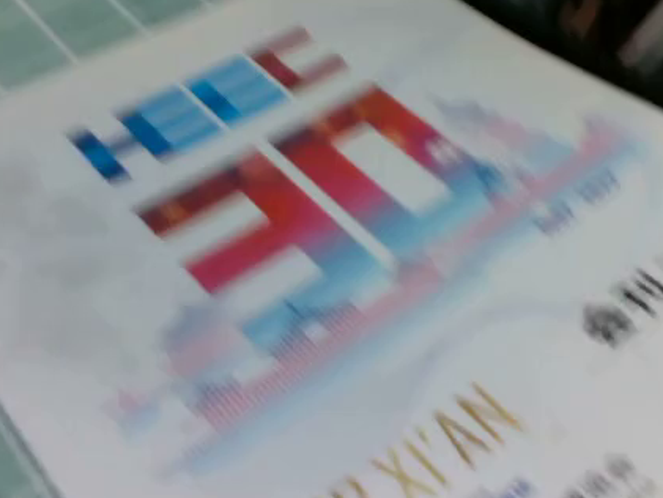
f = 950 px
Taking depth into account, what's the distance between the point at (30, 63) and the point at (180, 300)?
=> 191 mm
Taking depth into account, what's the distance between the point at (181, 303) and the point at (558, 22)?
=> 210 mm
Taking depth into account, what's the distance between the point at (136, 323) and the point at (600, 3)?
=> 248 mm
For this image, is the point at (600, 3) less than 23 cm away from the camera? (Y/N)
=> N
